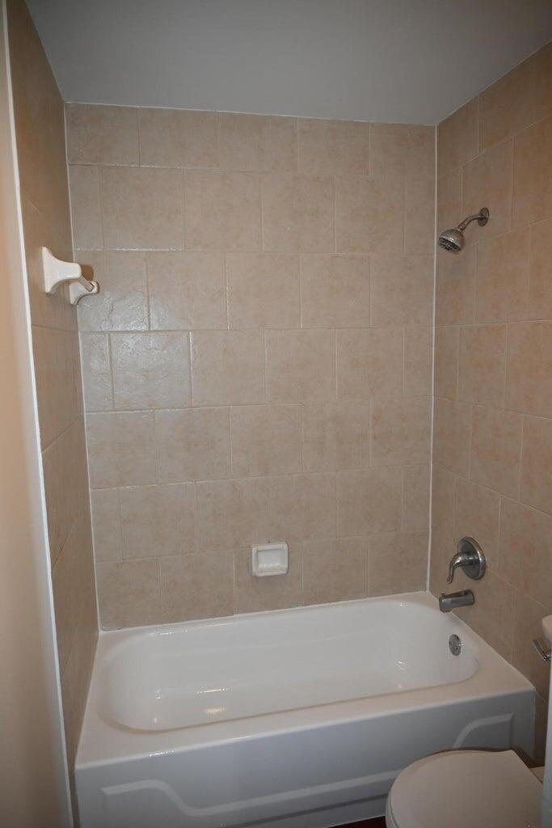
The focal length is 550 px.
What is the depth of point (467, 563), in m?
2.145
